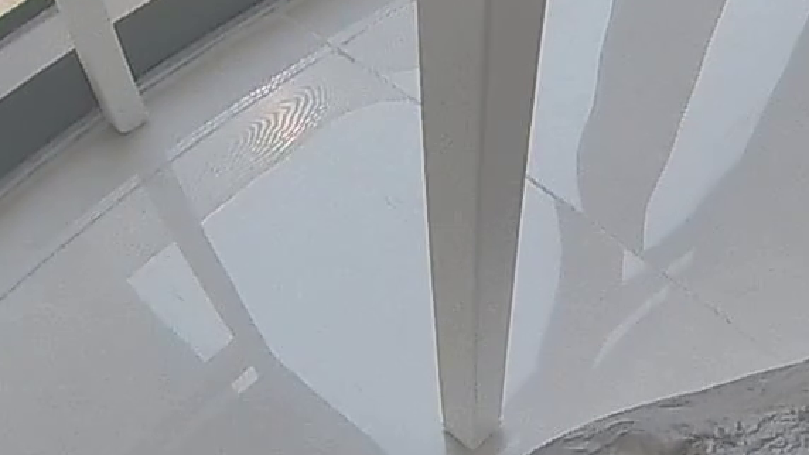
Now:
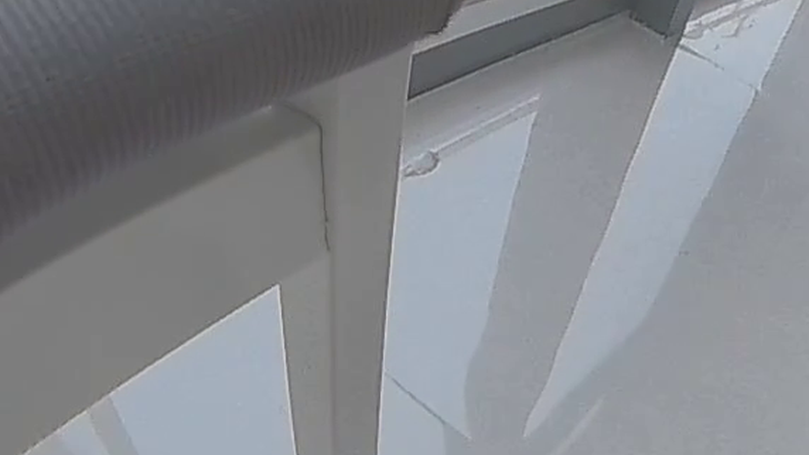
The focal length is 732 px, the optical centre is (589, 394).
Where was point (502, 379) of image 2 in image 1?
[629, 160]
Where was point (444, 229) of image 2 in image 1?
[551, 8]
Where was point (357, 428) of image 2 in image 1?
[509, 108]
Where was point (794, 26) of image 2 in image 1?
out of view
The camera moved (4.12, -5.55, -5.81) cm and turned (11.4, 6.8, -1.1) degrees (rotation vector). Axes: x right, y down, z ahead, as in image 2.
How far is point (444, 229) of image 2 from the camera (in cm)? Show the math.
Match in image 1: (551, 8)
Lens distortion: too large to triangulate
Depth ≈ 71.3 cm
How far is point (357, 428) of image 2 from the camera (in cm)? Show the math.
Match in image 1: (509, 108)
Lens distortion: too large to triangulate
Depth ≈ 27.0 cm
